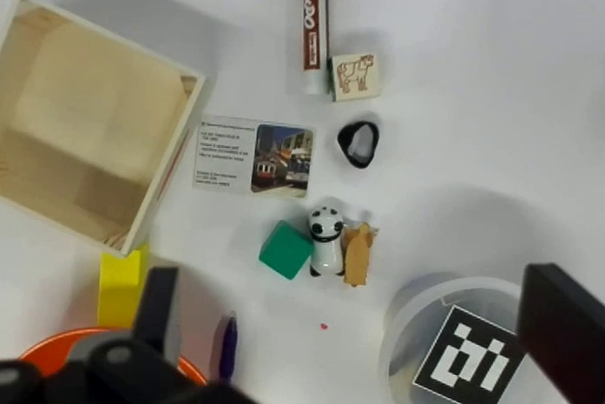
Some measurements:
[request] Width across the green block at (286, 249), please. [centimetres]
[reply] about 3.2 cm
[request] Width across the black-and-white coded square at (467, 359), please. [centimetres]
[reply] about 5.7 cm
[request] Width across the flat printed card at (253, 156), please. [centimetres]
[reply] about 5.1 cm
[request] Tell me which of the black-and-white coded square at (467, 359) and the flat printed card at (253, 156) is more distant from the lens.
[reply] the flat printed card
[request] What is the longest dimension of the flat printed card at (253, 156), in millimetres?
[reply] about 85 mm
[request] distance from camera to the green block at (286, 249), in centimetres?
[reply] about 45.7 cm
